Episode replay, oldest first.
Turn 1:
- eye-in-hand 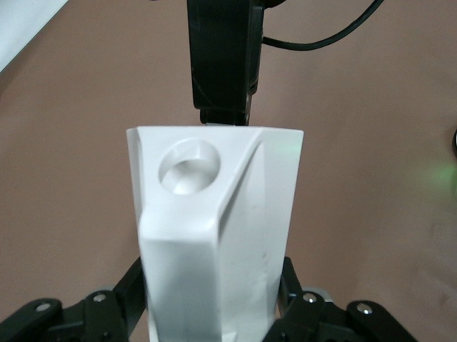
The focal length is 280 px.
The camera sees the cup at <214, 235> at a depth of 8.8 cm.
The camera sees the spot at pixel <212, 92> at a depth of 17.5 cm.
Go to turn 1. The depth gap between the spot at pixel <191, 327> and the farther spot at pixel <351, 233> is 47.7 cm.
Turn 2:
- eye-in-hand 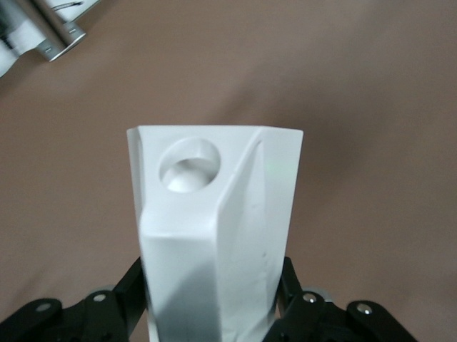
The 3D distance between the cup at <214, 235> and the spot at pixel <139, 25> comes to 58.4 cm.
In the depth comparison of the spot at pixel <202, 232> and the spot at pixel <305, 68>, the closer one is the spot at pixel <202, 232>.
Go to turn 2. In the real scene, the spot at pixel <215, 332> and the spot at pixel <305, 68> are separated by 57.7 cm, point to point.
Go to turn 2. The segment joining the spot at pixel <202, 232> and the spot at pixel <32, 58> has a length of 60.3 cm.
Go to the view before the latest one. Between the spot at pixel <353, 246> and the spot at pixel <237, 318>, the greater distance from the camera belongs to the spot at pixel <353, 246>.
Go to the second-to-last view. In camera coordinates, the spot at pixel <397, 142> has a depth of 64.1 cm.
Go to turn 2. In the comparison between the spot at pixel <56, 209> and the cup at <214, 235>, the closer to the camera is the cup at <214, 235>.
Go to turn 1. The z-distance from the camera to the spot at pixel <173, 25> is 63.0 cm.
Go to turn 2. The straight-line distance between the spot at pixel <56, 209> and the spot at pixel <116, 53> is 31.3 cm.
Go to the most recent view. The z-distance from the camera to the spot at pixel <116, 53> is 53.3 cm.
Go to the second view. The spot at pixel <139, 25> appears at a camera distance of 54.7 cm.
